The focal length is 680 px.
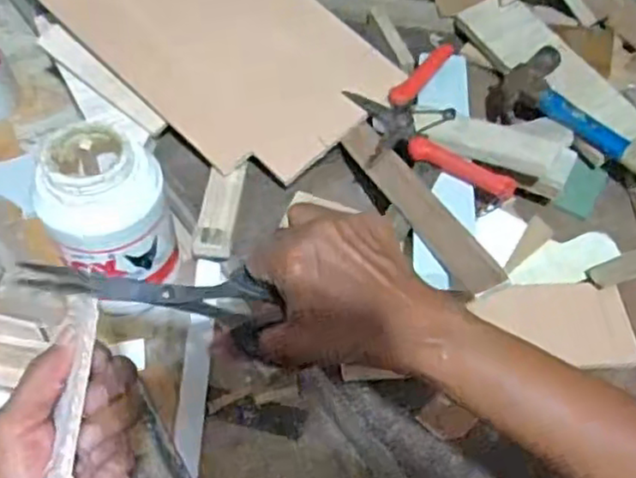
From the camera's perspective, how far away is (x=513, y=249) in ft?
1.86

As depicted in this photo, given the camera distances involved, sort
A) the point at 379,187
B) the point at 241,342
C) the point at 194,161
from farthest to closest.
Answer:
the point at 194,161 > the point at 379,187 > the point at 241,342

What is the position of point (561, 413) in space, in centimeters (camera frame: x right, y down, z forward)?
(12.1, 8.6, 32.6)

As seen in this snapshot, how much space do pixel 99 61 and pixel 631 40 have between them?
580 millimetres

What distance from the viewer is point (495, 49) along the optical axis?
724 mm

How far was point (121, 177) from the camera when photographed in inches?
19.50

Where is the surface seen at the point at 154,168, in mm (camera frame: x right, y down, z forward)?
(-126, -54, 532)

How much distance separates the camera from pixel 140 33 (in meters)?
0.67

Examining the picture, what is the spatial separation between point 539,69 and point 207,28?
0.33 meters

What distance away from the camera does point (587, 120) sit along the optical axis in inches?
24.81

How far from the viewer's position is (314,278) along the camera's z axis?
1.092ft

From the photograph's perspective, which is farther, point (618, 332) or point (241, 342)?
point (618, 332)

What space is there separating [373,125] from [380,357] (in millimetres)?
336

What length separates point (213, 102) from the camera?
64.8cm

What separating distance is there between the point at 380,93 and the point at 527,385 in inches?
14.56

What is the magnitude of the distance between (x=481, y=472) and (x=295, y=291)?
0.23 m

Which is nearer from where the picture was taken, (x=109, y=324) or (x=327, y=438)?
(x=327, y=438)

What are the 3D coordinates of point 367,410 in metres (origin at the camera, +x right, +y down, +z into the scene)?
(0.037, 0.128, 0.500)

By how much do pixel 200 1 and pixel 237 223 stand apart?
247 mm

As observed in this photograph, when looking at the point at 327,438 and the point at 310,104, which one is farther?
the point at 310,104

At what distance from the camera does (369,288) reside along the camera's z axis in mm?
333

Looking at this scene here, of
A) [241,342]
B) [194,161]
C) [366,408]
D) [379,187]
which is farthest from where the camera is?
[194,161]

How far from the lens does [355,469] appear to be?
1.715 feet
